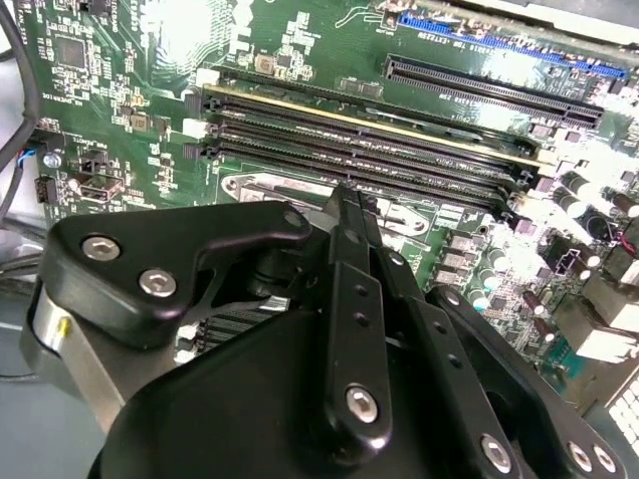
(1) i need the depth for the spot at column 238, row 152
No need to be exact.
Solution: 0.18 metres.
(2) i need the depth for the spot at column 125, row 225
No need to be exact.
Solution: 0.08 metres.
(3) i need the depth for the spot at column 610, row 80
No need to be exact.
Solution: 0.16 metres.
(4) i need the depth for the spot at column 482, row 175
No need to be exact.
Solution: 0.18 metres.
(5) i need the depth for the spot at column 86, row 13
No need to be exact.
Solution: 0.16 metres.
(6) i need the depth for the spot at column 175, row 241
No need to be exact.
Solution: 0.08 metres.
